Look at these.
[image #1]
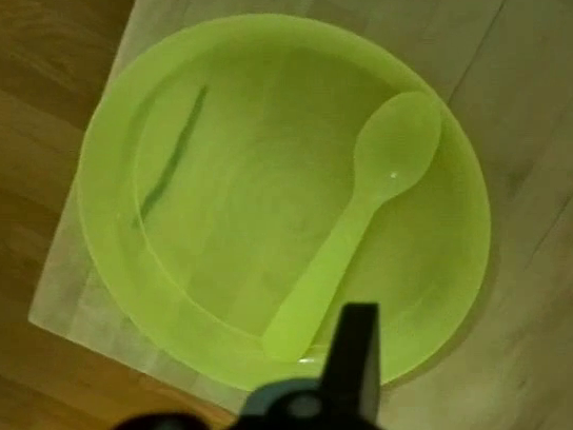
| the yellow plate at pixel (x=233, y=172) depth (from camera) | 37.2 centimeters |
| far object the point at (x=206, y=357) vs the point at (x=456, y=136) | The point at (x=206, y=357) |
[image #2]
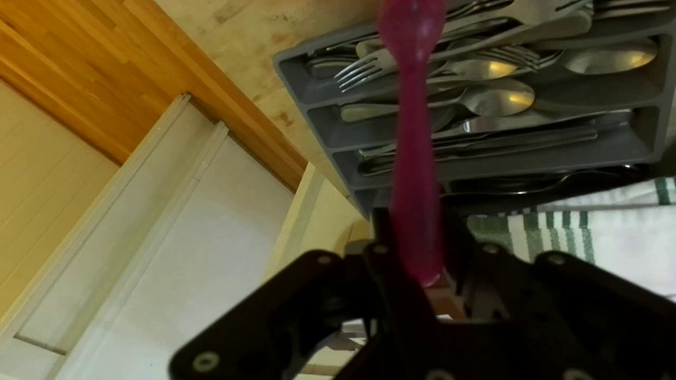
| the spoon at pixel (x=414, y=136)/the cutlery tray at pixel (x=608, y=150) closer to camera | The spoon |
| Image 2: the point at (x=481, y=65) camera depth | 32.8 centimeters |
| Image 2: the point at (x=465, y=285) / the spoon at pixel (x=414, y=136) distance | 6.6 centimeters |
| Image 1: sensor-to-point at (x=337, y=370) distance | 12.8 centimeters |
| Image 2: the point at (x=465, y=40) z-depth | 31.1 centimeters |
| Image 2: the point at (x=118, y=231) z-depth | 137.0 centimeters |
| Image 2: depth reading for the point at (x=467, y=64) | 33.5 centimeters |
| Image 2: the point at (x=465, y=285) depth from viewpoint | 13.2 centimeters |
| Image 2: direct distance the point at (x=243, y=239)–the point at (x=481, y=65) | 162.5 centimeters |
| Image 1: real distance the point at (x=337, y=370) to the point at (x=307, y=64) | 23.1 centimeters |
